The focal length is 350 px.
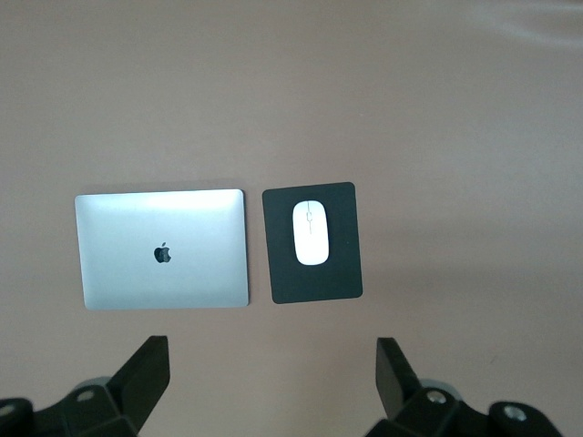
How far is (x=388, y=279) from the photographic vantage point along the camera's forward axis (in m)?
0.64

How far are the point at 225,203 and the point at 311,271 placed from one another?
0.643ft

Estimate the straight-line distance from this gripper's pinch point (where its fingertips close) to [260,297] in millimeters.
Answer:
486

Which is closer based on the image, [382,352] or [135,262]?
[382,352]

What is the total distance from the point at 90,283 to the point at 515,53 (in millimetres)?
852

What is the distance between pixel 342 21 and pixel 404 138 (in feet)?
0.74

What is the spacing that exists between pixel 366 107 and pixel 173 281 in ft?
1.51

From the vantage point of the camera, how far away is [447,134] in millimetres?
611

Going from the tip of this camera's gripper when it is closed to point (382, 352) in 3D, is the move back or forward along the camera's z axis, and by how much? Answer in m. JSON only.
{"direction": "back", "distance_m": 0.024}

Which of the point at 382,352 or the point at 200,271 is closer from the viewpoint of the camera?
the point at 382,352

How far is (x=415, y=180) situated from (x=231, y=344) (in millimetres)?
446

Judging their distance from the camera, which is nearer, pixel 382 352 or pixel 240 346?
pixel 382 352

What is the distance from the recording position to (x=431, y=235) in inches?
24.68

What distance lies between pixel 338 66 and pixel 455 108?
0.708ft

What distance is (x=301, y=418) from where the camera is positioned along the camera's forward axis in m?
0.66

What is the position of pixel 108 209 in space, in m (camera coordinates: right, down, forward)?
(-0.331, -0.023, 0.627)

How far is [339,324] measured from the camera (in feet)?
2.11

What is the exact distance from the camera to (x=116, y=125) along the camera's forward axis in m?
0.62

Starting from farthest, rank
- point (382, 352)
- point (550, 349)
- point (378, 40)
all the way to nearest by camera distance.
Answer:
point (550, 349), point (378, 40), point (382, 352)

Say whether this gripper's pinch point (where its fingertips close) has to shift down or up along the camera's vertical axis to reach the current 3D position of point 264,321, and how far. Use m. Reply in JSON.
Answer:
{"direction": "down", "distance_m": 0.120}

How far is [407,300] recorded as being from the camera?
25.10 inches

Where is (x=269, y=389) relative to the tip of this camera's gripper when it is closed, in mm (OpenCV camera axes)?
(-37, 249, 492)

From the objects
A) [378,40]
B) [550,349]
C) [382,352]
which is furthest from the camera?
[550,349]

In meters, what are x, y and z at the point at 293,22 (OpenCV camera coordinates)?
(-0.001, -0.343, 0.601)

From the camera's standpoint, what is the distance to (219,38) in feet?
1.99

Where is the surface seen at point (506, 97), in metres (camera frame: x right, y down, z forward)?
(0.367, -0.215, 0.604)

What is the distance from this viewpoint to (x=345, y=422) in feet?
2.16
